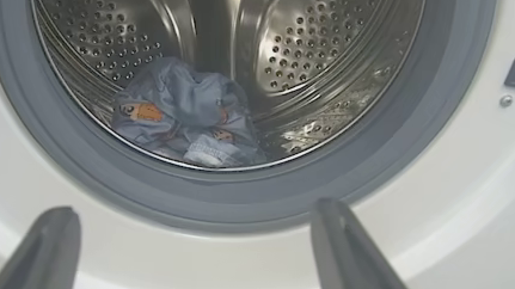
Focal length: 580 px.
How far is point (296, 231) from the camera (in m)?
0.463
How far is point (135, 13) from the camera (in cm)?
71.4
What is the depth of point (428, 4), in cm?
40.6
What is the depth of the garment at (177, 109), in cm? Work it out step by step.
Actual size ≈ 14.5 cm
Edge pixels: (122, 91), (255, 136)
Size in pixels = √((255 - 122)² + (136 - 91)²) = 140 px
Distance from the camera = focal length × actual size / size in pixels = 580 × 14.5 / 140 = 60.1 cm
